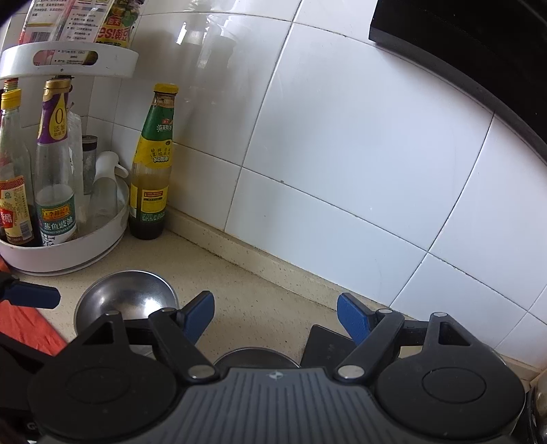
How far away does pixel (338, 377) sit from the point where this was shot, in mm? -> around 55 mm
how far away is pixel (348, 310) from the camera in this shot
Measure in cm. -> around 12.3 cm
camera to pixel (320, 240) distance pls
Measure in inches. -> around 16.2 in
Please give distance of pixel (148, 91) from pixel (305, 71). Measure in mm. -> around 300 mm
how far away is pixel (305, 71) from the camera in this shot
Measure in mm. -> around 310 mm
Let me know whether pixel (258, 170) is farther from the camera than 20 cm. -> yes
